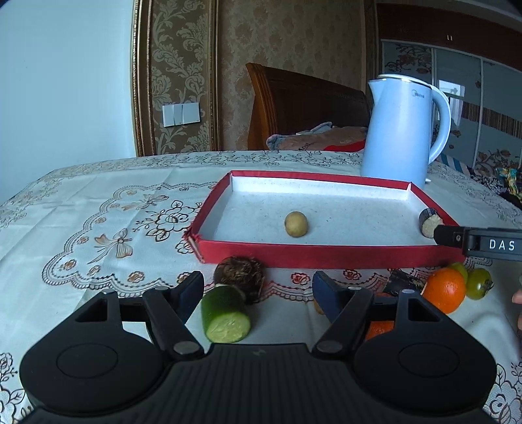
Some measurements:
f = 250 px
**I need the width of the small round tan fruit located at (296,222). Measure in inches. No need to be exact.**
1 inch

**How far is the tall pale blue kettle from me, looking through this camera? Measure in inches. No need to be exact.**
16 inches

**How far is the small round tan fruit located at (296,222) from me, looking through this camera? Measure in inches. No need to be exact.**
11 inches

